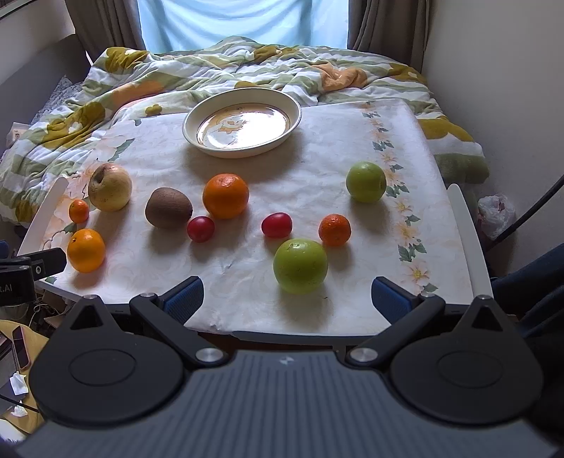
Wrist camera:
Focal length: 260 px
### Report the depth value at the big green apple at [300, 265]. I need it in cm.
Roughly 23.2 centimeters from the viewpoint.

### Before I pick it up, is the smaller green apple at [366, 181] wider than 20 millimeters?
yes

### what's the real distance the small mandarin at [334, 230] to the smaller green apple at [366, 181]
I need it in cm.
It comes to 7.4 centimeters.

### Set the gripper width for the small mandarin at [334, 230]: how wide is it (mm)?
That'd be about 35 millimeters.

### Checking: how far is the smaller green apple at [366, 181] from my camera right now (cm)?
About 29.8 centimeters from the camera.

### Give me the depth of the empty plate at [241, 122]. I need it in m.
Around 0.428 meters.

